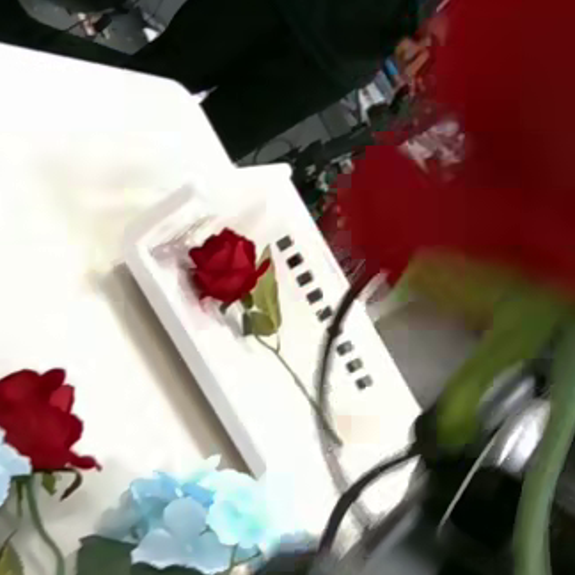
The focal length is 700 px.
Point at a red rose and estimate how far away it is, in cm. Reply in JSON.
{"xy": [226, 265], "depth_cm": 72.4}
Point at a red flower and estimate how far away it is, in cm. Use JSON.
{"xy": [34, 416], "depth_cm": 41.5}
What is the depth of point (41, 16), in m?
1.940
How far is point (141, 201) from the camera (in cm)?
75.1
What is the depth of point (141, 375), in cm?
62.1
